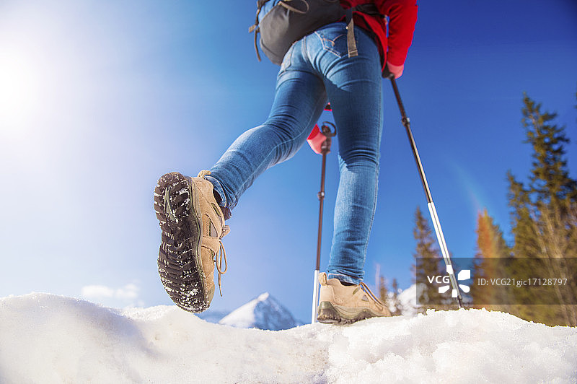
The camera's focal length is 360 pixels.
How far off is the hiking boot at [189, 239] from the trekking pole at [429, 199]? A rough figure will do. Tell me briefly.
Approximately 1.17 m.
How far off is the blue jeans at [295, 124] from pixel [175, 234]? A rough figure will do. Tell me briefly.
Approximately 0.49 m.
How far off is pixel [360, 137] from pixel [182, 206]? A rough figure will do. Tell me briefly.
Approximately 0.58 m.
